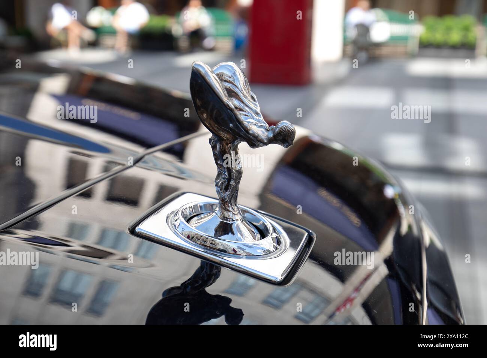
> Grasp planning: width of the chrome hood ornament? Round it.
0.09m wide.
